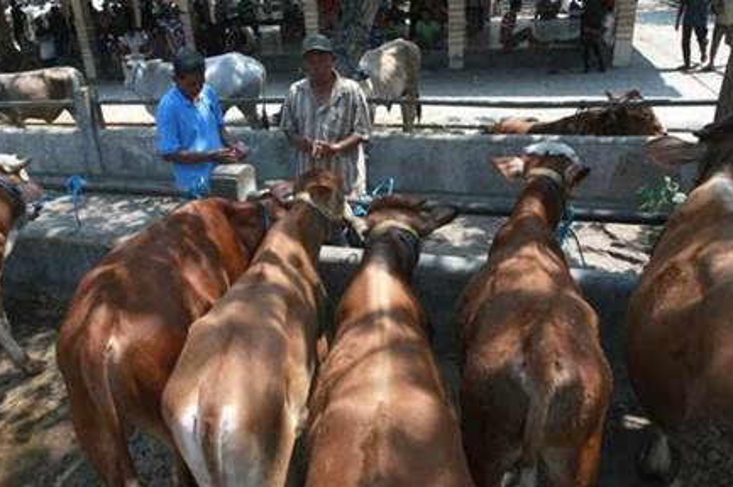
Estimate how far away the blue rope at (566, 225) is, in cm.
475.0
